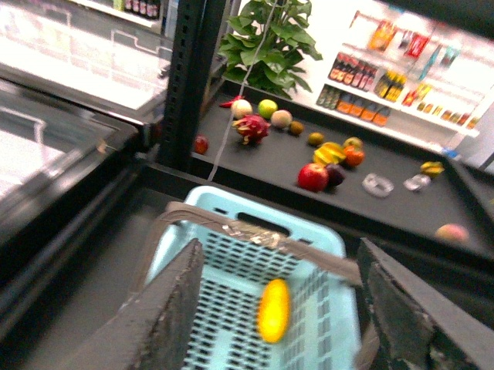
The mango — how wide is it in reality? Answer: About 2.5 in across.
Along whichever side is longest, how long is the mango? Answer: Somewhere around 4.7 in.
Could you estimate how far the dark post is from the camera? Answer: It's 26.5 in away.
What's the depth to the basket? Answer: Somewhere near 24.2 in.
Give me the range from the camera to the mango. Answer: It's about 22.5 in away.
